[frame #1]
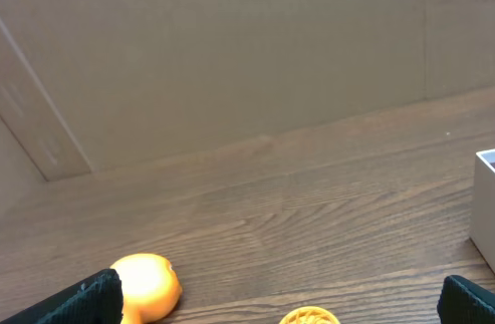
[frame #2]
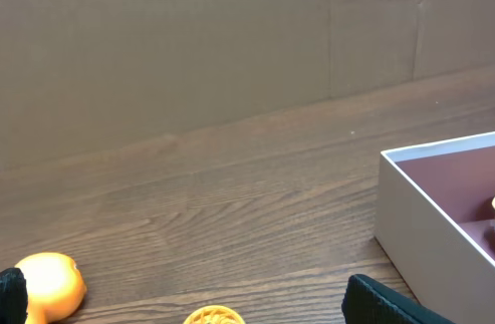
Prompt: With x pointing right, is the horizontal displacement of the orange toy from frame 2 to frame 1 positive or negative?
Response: positive

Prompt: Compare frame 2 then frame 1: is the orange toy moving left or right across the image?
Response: right

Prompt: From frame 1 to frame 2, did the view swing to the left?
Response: no

